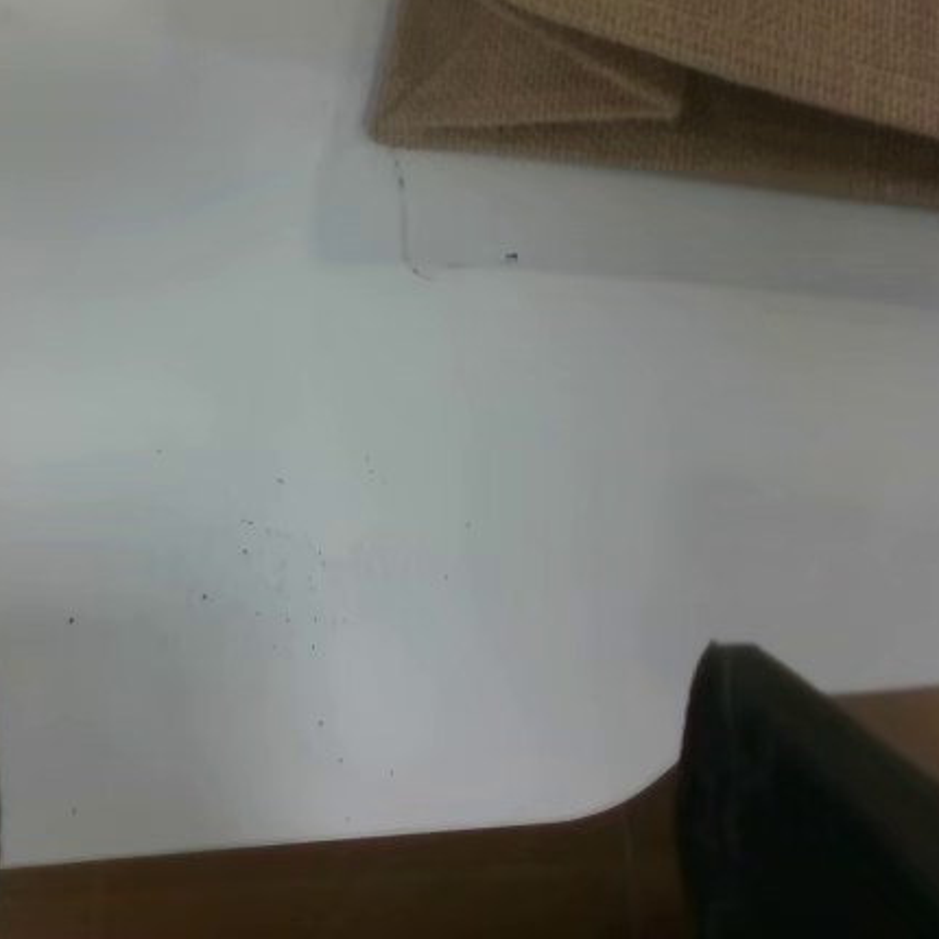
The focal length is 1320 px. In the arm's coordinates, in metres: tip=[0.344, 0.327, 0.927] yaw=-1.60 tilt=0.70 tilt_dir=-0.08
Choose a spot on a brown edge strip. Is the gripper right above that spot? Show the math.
Brown edge strip: pixel (313, 883)
Where the gripper would land: (276, 799)
Gap right in the picture ≈ 0.009 m
Gap up in the picture ≈ -0.019 m
Picture right, in the arm's axes = (cos(yaw), sin(yaw)) = (cos(-1.60), sin(-1.60)) = (-0.029, -1.000)
Picture up, in the arm's axes = (-sin(yaw), cos(yaw)) = (1.000, -0.029)
Move = gap right × picture right + gap up × picture up = 0.009 × (-0.029, -1.000) + (-0.019) × (1.000, -0.029) = (-0.019, -0.008) m
Target = tip + move = (0.344, 0.327) + (-0.019, -0.008) = (0.325, 0.319) m
Length of the move = √((-0.019)² + (-0.008)²) = 0.021 m
Lined up (within 0.02 m)? 0.021 ≥ 0.02, so no
